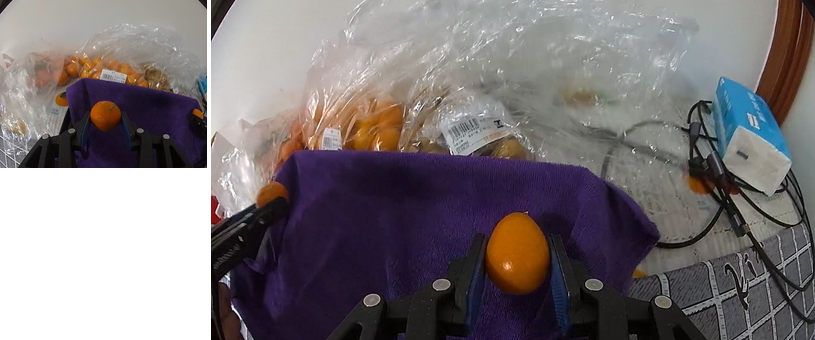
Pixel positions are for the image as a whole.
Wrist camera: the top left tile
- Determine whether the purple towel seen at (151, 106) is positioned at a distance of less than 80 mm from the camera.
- no
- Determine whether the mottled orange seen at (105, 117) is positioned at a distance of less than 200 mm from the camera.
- yes
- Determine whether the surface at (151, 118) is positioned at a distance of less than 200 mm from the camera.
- yes
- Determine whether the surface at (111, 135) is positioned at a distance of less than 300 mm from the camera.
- yes
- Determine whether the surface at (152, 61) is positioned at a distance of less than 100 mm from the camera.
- no
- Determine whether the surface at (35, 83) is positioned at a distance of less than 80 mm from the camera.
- no
